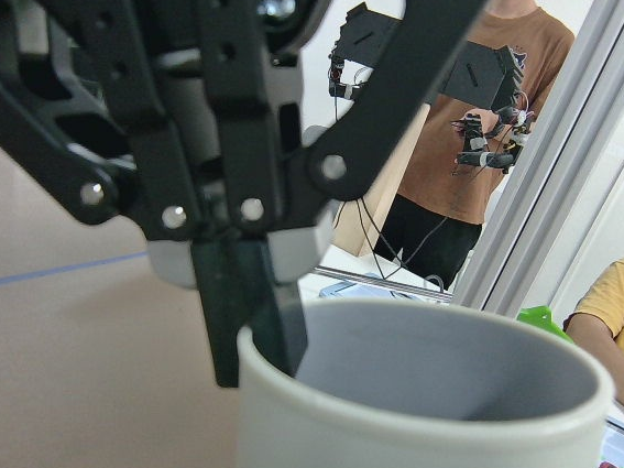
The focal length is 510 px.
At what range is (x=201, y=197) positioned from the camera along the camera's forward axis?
0.115 m

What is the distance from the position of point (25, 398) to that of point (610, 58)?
0.537m

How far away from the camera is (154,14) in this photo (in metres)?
0.104

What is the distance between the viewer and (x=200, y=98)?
0.111 metres

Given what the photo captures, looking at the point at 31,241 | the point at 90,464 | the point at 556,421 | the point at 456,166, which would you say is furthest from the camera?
the point at 456,166

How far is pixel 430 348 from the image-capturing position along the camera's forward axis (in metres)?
0.156

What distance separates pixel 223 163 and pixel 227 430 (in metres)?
0.367

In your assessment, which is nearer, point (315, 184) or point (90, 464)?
point (315, 184)

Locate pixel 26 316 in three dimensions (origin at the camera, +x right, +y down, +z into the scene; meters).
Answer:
(-0.262, 0.076, 0.477)

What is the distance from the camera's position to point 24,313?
18.86 inches

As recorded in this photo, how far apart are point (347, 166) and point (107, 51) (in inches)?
2.08

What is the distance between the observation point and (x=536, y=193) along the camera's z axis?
0.455 m

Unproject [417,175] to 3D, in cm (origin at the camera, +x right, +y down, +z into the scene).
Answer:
(32.5, -18.0, 155.5)

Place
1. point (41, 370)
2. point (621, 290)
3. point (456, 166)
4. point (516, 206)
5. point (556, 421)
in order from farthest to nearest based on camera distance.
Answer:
1. point (456, 166)
2. point (621, 290)
3. point (516, 206)
4. point (41, 370)
5. point (556, 421)

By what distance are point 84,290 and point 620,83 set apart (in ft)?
1.796

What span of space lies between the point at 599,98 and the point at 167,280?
42.8 centimetres

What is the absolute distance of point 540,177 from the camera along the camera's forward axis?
0.451 meters

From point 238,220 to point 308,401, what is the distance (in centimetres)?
4.2

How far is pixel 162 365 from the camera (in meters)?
0.475

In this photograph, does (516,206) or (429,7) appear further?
(516,206)

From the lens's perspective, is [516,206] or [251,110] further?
[516,206]

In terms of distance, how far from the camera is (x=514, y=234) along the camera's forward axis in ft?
1.534

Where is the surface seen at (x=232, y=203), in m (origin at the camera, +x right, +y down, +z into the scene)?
(-0.017, -0.007, 0.109)
